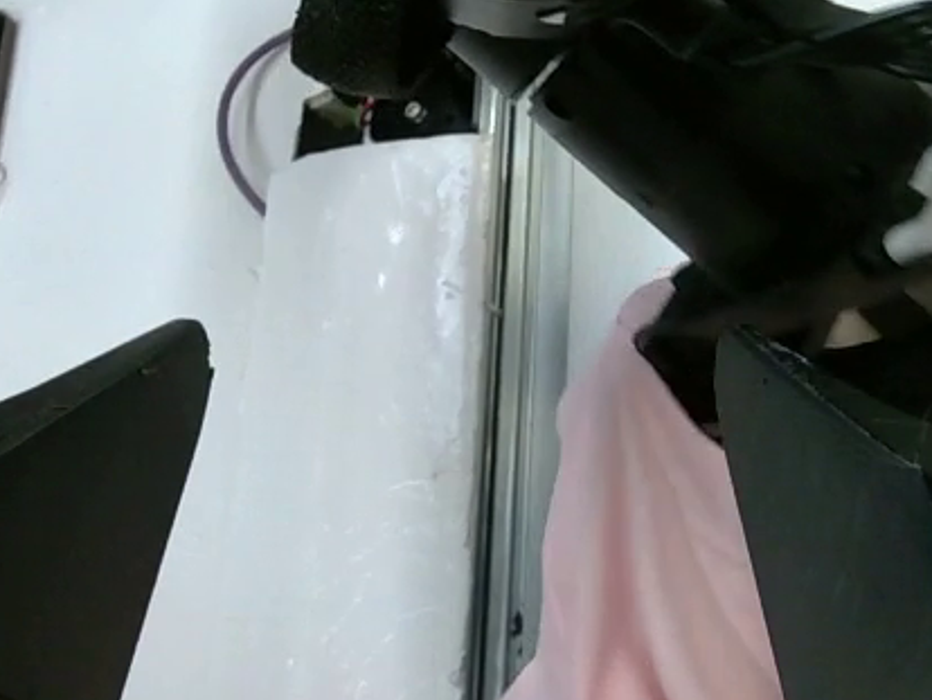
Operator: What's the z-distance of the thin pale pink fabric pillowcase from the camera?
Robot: It's roughly 15.0 in from the lens.
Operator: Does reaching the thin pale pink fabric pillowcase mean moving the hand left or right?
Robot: Looks like right.
